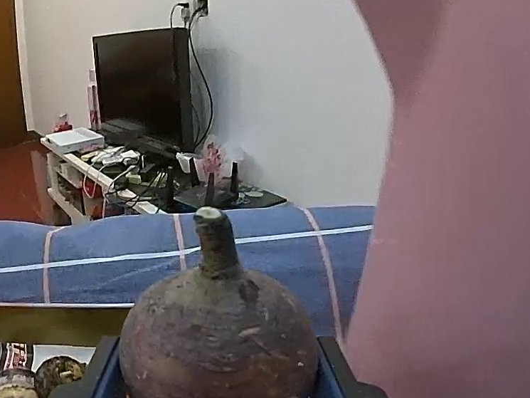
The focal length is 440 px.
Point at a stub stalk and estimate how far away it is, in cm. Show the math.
Location: (218, 246)
Edges: (210, 207), (222, 277)
Span in pixels = sqrt((222 - 210)^2 + (277 - 207)^2) = 71 px
Physical span ≈ 1.6 cm
Depth = focal length * physical span / span in pixels = 440 * 1.6 / 71 = 9.9 cm
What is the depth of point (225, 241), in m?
0.097
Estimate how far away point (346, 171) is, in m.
1.172
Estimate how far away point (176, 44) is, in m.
1.400
